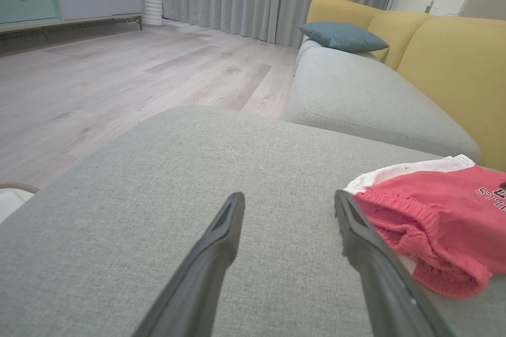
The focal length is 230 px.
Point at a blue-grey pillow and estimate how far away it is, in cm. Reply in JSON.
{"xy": [338, 35], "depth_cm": 146.0}
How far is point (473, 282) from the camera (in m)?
0.167
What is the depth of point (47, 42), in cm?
158.1
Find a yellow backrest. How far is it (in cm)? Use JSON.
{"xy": [499, 70], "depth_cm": 67.6}
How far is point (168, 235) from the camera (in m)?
0.192
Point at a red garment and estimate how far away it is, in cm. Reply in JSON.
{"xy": [476, 230], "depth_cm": 18.0}
